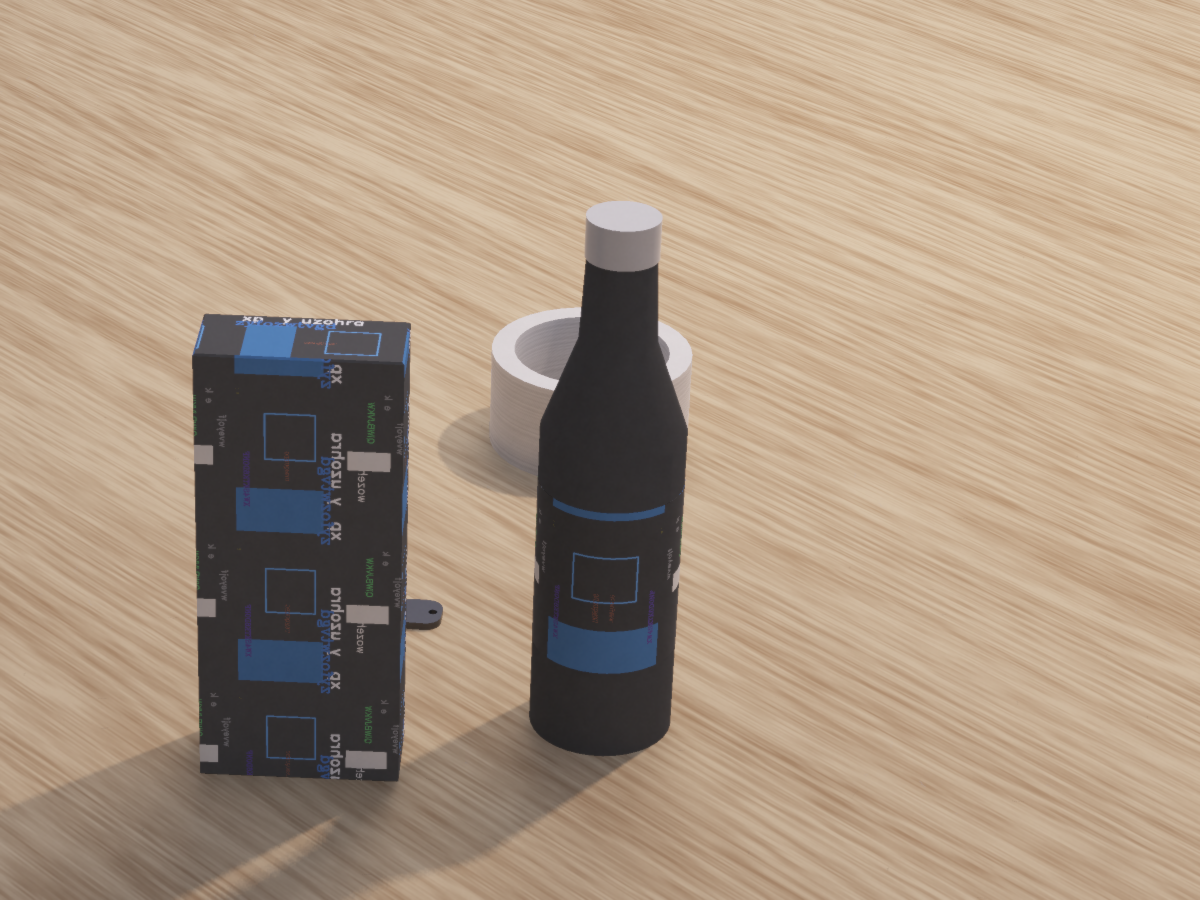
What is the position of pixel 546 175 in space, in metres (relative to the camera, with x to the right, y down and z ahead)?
(-0.031, -0.161, 1.882)

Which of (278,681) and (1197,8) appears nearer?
(278,681)

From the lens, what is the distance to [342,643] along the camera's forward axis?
1.280 meters

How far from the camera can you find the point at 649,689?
1.328m

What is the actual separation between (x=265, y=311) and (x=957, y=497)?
0.393 meters

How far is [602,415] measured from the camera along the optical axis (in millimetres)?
1269

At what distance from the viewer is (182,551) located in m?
1.472

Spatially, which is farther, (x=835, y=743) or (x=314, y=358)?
(x=835, y=743)

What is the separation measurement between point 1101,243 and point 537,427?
1.444ft

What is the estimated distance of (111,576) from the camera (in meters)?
1.449

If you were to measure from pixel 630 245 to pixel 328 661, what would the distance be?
0.679 ft

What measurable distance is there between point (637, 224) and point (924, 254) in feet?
1.906

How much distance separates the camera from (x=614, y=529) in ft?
4.214

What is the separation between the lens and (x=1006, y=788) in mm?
1326

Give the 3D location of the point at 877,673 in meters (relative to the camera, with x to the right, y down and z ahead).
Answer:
(0.121, 0.097, 1.402)

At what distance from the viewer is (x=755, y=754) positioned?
1341 millimetres

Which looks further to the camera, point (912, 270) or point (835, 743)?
point (912, 270)
